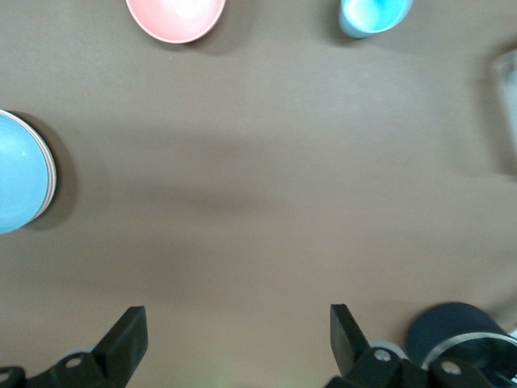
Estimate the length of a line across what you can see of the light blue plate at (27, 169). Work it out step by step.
Physical span ≈ 16.1 cm
Edge pixels: (27, 124), (27, 222)
Span in pixels = 222 − 124 = 98 px
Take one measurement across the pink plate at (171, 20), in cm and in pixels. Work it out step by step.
Physical span ≈ 11.0 cm
Edge pixels: (136, 21), (216, 21)
Span in pixels = 216 − 136 = 80 px
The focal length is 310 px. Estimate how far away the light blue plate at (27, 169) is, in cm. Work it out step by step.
Depth = focal length × physical span ÷ span in pixels = 310 × 16.1 ÷ 98 = 50.9 cm
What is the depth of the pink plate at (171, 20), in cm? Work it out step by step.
Depth = focal length × physical span ÷ span in pixels = 310 × 11.0 ÷ 80 = 42.6 cm
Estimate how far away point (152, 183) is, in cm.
52.3
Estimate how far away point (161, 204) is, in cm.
53.2
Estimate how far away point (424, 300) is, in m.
0.54
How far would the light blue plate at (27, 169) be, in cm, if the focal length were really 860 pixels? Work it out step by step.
Depth = focal length × physical span ÷ span in pixels = 860 × 16.1 ÷ 98 = 141.3 cm
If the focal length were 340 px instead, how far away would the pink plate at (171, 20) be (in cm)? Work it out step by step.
Depth = focal length × physical span ÷ span in pixels = 340 × 11.0 ÷ 80 = 46.8 cm
